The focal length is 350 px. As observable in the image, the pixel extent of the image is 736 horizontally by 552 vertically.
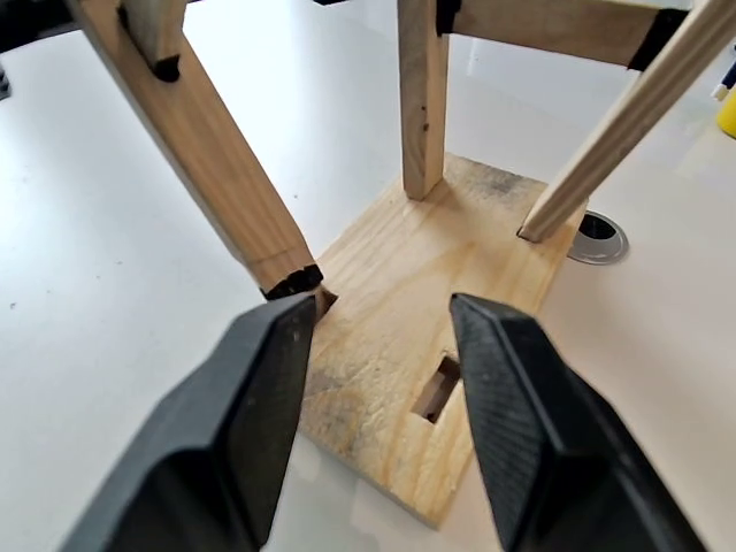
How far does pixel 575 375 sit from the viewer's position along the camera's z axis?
6.2cm

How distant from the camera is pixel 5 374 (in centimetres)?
20.1

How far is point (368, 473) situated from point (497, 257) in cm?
14.7

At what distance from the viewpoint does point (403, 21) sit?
0.184 meters

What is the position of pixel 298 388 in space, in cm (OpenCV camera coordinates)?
(-1.8, 2.3, 8.4)

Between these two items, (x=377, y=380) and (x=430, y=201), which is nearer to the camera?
(x=377, y=380)

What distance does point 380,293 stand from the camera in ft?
0.677

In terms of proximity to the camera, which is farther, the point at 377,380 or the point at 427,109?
the point at 427,109

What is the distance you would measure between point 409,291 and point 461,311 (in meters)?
0.115

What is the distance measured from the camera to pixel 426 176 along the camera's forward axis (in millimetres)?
244

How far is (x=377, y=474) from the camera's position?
0.460 feet

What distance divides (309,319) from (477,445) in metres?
0.051

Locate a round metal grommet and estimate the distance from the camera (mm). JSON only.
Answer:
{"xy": [598, 236], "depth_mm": 269}

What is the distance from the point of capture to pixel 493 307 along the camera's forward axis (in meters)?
0.081

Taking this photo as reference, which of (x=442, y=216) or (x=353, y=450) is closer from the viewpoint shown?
(x=353, y=450)

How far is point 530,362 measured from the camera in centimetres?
6.3

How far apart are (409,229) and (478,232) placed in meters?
0.046

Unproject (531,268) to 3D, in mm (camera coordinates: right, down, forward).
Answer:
(96, -15, 213)
